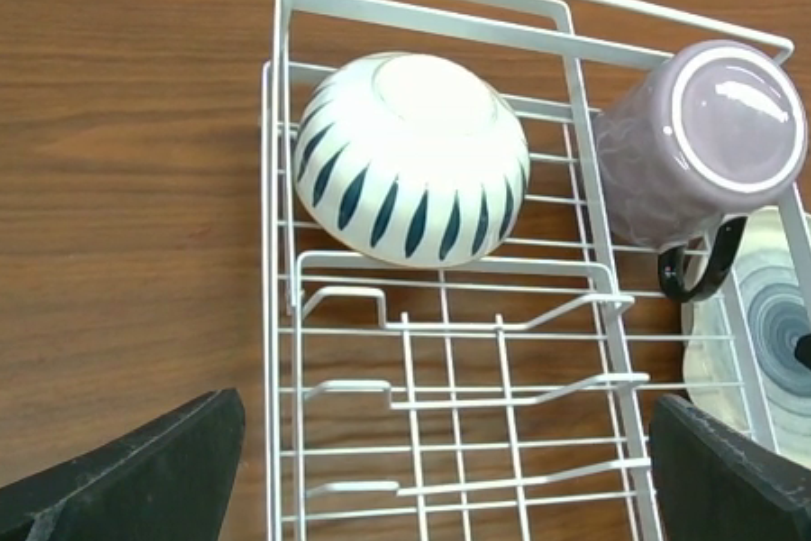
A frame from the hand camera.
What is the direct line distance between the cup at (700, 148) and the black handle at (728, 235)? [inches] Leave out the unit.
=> 2
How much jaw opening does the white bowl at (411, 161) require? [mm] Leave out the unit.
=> 101
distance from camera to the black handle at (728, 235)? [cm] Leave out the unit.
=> 35
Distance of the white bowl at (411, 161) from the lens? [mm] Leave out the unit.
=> 284
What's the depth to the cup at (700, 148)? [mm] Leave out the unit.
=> 318
